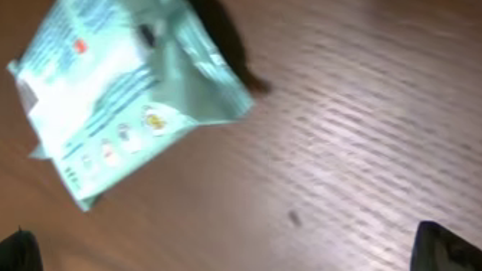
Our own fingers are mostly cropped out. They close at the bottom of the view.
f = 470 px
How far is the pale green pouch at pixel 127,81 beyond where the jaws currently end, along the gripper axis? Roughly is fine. 8 centimetres
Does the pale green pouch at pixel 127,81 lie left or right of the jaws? left
